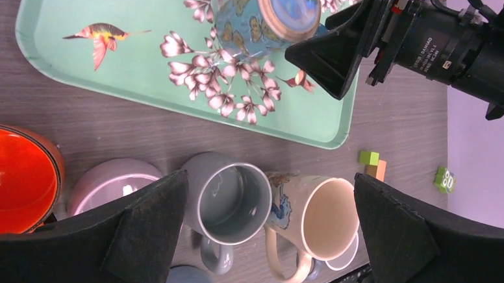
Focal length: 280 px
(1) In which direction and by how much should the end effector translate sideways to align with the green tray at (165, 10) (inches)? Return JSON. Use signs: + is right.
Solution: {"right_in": -5.1}
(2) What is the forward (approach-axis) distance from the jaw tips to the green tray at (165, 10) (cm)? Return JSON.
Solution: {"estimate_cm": 25.2}
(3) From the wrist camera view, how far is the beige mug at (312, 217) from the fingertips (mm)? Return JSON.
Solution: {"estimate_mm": 248}
